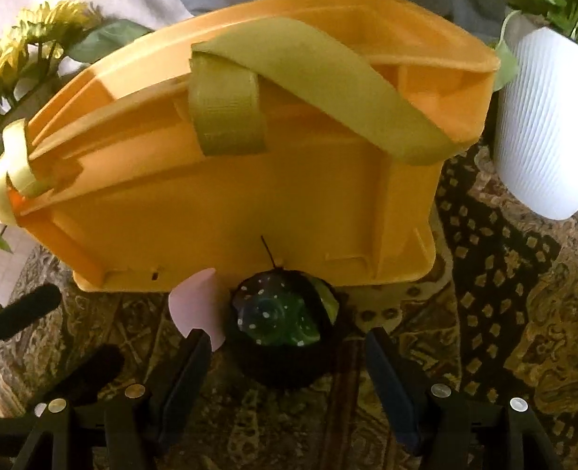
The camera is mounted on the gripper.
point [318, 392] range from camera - 147 mm
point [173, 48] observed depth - 205 mm
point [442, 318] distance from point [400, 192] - 93 mm
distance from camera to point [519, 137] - 163 mm
